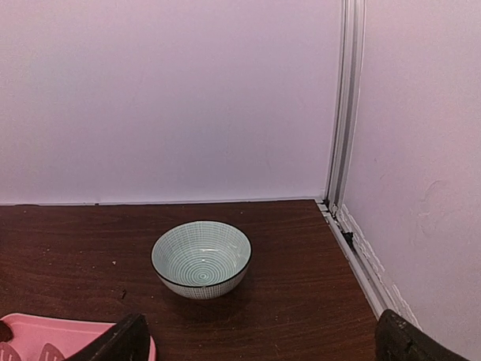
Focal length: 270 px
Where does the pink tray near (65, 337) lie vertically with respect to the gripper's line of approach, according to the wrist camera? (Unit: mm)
146 millimetres down in the tool frame.

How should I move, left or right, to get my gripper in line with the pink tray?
Left!

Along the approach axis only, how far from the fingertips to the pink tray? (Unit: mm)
62 millimetres or so.

